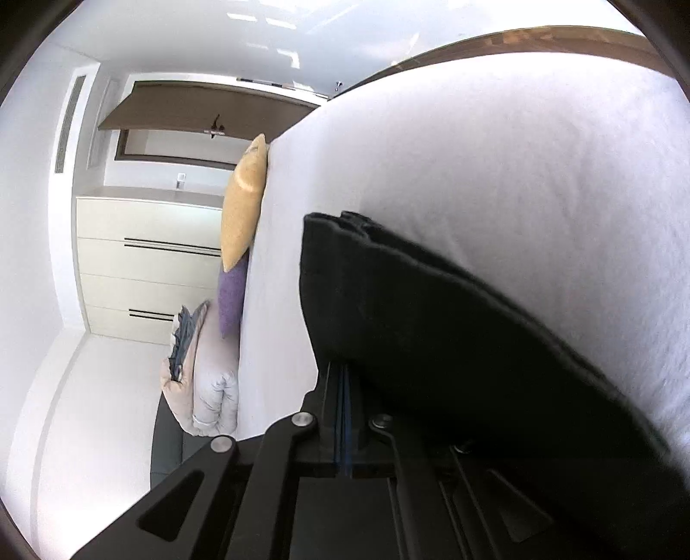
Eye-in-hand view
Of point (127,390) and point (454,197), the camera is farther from point (127,390).
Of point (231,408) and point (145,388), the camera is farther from point (145,388).
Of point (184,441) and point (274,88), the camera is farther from point (274,88).
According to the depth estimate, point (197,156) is 2.20 m from the camera.
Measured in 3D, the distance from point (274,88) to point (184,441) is 3.27 m.
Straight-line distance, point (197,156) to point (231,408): 2.53 m.
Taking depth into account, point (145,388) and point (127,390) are 0.21 m apart.
